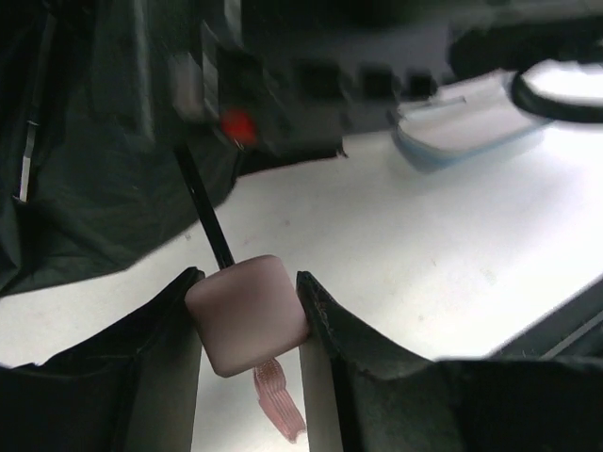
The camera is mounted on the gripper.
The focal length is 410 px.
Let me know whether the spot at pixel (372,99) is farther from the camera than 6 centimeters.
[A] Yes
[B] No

A

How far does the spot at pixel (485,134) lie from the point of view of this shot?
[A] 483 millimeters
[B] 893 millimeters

A

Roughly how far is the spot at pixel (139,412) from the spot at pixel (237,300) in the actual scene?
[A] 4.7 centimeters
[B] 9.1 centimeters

A

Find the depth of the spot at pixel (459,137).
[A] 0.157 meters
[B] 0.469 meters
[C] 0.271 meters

B

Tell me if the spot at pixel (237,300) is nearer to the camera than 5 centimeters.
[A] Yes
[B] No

B

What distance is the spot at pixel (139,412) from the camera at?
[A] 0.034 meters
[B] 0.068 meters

B

